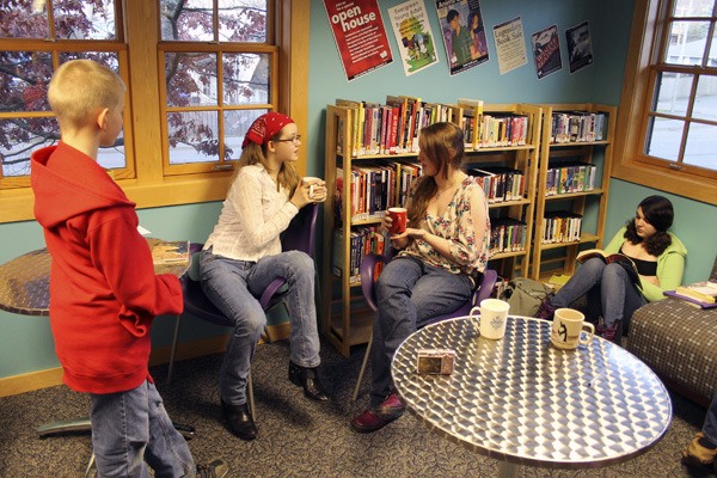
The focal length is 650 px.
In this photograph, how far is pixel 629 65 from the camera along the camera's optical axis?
12.9ft

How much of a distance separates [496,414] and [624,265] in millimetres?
1945

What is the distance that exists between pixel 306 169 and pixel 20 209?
4.33ft

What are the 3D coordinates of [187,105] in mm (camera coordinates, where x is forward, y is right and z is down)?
(3066, -812, -631)

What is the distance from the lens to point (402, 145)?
327 centimetres

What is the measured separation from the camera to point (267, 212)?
2.82m

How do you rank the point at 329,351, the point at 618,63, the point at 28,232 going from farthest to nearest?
the point at 618,63 → the point at 329,351 → the point at 28,232

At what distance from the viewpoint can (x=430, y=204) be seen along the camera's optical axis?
116 inches

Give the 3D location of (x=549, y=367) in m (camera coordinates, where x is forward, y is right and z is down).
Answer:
(1.87, 0.55, 0.37)

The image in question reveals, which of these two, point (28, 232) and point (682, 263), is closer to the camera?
point (28, 232)

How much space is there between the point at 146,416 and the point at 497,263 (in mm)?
2671

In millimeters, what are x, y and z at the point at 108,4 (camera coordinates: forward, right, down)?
(2785, -1076, -1010)

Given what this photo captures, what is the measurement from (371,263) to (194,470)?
1.19 meters

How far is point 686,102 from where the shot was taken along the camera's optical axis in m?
3.82

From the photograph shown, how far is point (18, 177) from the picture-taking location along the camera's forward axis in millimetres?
2775

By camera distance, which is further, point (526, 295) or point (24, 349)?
point (526, 295)

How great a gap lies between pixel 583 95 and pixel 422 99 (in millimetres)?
1244

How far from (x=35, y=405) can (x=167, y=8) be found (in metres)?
1.85

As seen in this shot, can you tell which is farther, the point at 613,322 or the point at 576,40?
the point at 576,40

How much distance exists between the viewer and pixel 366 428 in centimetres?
270

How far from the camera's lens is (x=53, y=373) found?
9.78 ft

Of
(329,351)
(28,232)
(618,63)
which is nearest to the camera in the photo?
(28,232)

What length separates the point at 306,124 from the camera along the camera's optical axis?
323cm
